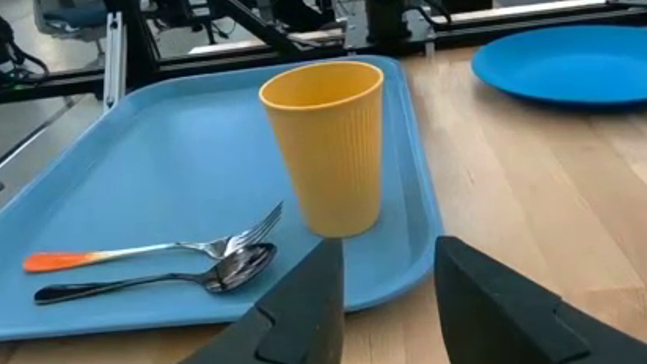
Question: Tell me the distance from the viewpoint to the fork.
Answer: Approximately 35.3 cm.

Question: What distance lies between the spoon and the tips of the gripper?
Answer: Approximately 23.3 cm.

Question: Is the orange-yellow cup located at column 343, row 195 still farther away than 10 cm along the line the tool tip is pointing? (yes/no)
Answer: Yes.

Question: Identify whether the fork is left or right of the gripper in the image.
Answer: Left.

Question: Do we move right or left to line up with the orange-yellow cup?
Answer: Left.

